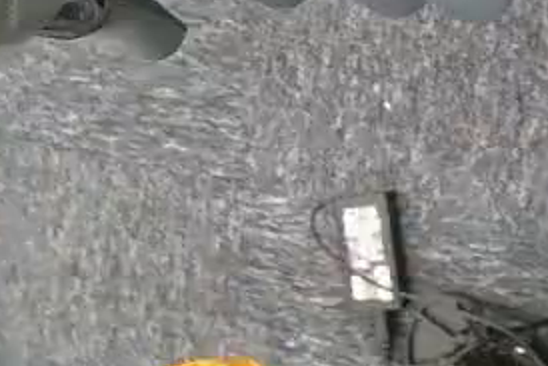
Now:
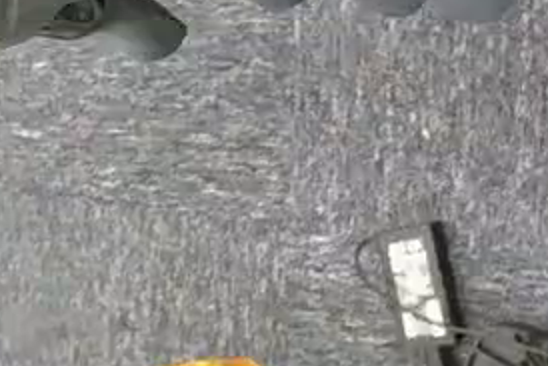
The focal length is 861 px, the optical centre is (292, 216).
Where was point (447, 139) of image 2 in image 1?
[407, 112]
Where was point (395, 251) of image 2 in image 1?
[349, 216]
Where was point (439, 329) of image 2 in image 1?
[386, 293]
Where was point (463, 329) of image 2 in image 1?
[409, 295]
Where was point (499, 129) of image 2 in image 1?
[458, 106]
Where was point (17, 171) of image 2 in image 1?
out of view
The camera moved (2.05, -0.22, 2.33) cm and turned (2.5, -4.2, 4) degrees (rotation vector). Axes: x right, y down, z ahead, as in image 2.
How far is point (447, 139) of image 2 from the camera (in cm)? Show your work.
Same point in image 1: (407, 112)
Lens distortion: small
Without the rotation = (407, 112) rotated by (-2.5, 4.2, -4) degrees = (465, 139)
Disparity in x = 465 − 447 = 18 px
Pixels from centre = 465 − 292 = 173 px
Depth = (focal length × move right − pixels from centre × move ahead) ÷ disparity = (861 × 2.05 − 173 × 2.33) ÷ 18 = (1765.05 − 403.09) ÷ 18 = 1361.96 ÷ 18 = 75.7 cm
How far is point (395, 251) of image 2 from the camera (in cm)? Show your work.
Same point in image 1: (349, 216)
Lens distortion: small
Without the rotation = (349, 216) rotated by (-2.5, 4.2, -4) degrees = (414, 247)
Disparity in x = 414 − 395 = 19 px
Pixels from centre = 414 − 292 = 122 px
Depth = (focal length × move right − pixels from centre × move ahead) ÷ disparity = (861 × 2.05 − 122 × 2.33) ÷ 19 = (1765.05 − 284.26) ÷ 19 = 1480.79 ÷ 19 = 77.9 cm
